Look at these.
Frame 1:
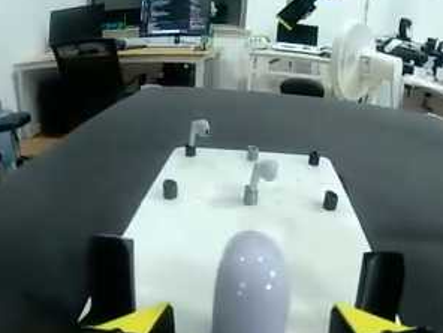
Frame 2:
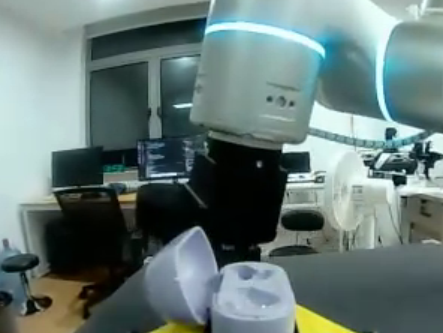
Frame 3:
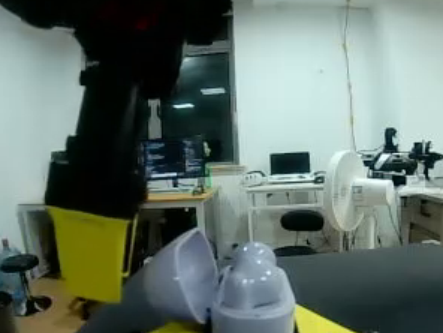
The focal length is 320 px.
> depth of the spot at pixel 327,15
271.4cm
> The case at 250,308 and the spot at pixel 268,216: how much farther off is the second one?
231.6cm
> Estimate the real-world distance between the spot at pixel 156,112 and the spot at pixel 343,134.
181.9cm
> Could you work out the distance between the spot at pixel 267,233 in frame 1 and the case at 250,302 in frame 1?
11.6cm
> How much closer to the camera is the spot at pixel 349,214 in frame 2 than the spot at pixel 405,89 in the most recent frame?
122.1cm
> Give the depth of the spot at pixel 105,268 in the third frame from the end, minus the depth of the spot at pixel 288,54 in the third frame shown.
-265.9cm
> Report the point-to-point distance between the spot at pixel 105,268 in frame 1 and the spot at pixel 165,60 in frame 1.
204.6cm
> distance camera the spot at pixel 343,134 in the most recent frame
269.7cm
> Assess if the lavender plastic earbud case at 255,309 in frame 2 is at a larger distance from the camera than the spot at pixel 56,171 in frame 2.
no
